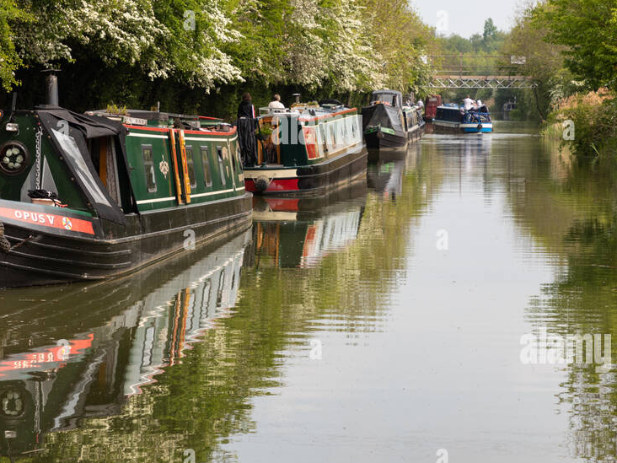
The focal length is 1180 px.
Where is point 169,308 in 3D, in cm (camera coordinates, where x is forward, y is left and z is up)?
(1302, 152, -84)

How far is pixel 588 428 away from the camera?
789 centimetres

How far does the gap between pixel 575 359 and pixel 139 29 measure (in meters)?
16.6

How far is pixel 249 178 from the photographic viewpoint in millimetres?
27514

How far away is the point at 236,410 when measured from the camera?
845 centimetres

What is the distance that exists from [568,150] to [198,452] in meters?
41.5

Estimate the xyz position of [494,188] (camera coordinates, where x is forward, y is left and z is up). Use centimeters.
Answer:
(3006, -475, 110)

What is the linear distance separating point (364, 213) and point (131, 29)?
20.7 feet

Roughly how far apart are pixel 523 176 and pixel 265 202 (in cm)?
995

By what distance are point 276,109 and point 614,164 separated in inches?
509

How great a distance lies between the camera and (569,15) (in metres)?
31.9

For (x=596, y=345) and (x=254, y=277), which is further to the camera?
(x=254, y=277)

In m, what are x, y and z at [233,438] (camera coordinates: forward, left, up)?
(7.68, 0.48, -1.33)

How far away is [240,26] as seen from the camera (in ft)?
119

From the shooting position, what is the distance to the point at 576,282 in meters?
14.6

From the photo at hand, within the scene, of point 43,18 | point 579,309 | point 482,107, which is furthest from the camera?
point 482,107

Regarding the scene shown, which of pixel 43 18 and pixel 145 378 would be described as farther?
pixel 43 18

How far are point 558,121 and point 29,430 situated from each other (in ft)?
151

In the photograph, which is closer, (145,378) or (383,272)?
(145,378)

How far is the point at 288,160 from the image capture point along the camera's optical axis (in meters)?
28.3

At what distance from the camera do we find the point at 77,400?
8.86 meters

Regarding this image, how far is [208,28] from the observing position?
96.8 feet

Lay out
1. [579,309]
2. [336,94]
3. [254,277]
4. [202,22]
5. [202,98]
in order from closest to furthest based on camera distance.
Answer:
[579,309] < [254,277] < [202,22] < [202,98] < [336,94]
